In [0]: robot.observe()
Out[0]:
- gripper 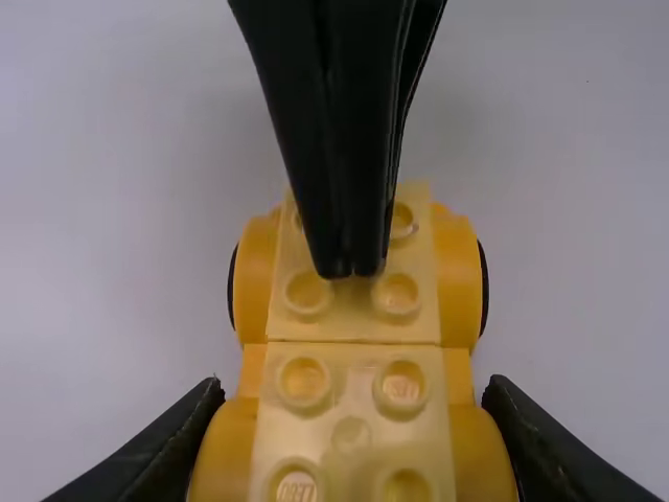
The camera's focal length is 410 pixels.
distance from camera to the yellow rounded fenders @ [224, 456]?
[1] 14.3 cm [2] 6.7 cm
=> 2
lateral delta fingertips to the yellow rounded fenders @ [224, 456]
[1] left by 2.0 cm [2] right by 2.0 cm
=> 1
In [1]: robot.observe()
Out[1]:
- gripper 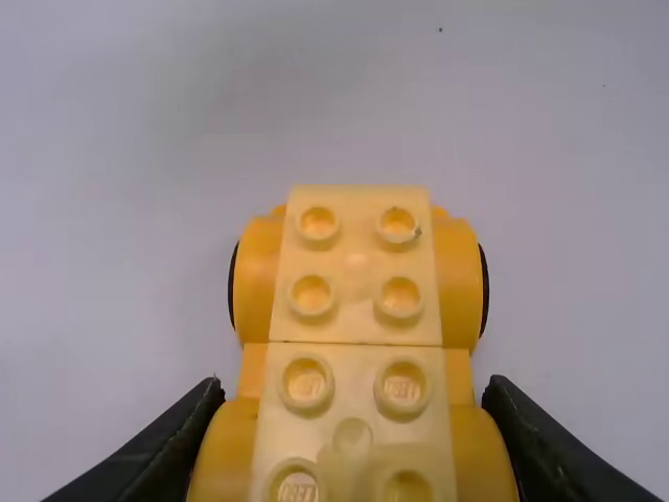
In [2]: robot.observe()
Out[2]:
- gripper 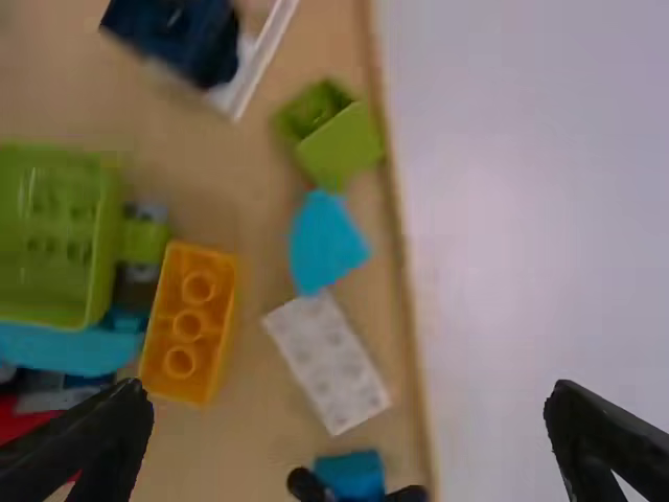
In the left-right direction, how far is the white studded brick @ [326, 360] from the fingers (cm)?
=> left by 0.8 cm
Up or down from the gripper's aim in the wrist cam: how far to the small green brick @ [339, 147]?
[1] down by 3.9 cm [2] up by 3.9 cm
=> 2
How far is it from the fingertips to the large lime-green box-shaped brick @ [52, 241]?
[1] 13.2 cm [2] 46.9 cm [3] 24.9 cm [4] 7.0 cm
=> 1
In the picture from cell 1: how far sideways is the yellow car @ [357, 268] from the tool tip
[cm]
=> right by 0.2 cm
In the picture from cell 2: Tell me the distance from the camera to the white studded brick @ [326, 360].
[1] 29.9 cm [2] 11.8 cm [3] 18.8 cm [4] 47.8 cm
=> 3
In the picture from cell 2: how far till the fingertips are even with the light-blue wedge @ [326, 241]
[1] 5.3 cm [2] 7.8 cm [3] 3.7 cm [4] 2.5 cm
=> 2
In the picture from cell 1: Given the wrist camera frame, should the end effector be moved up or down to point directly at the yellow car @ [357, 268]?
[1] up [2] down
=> 1
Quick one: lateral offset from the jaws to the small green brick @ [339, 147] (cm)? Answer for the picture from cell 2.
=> left by 0.2 cm
